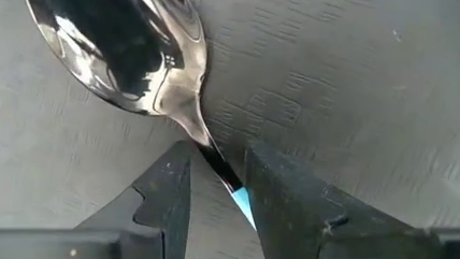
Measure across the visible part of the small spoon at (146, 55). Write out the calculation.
True span ~ 4.0 cm
Edges: (103, 99), (194, 8)
Span in pixels = sqrt((194 - 103)**2 + (99 - 8)**2) = 129 px
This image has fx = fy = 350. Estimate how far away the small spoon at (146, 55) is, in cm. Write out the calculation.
Depth = focal length * true span / span in pixels = 350 * 4.0 / 129 = 10.9 cm
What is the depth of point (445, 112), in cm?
10.2
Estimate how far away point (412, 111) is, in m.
0.104
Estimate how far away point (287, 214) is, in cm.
7.1
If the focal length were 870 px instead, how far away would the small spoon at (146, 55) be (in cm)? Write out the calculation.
Depth = focal length * true span / span in pixels = 870 * 4.0 / 129 = 27.0 cm
